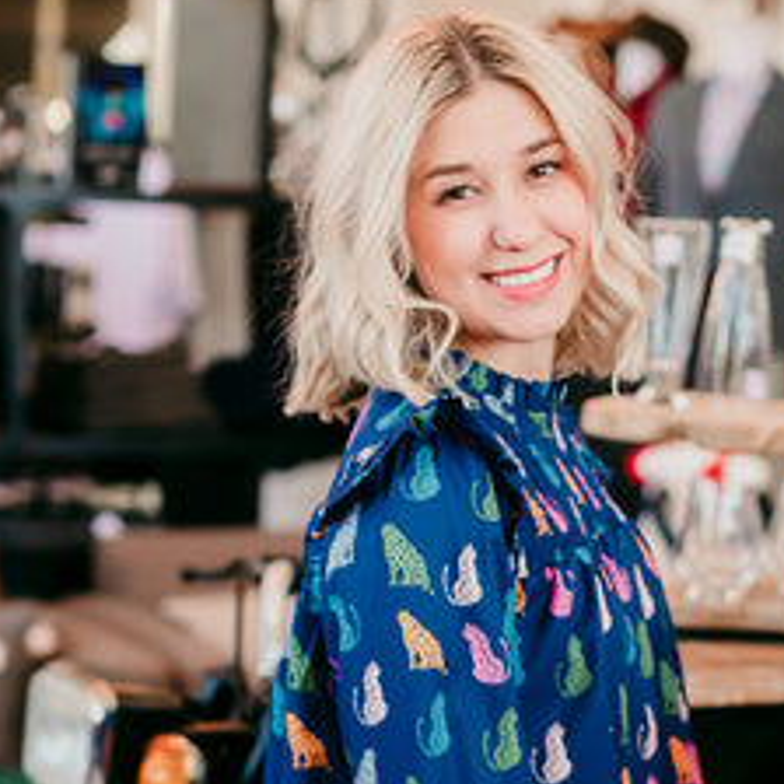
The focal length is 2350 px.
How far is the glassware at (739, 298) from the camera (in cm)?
258.2
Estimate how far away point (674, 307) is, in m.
2.566
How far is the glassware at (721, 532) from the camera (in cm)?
262.4
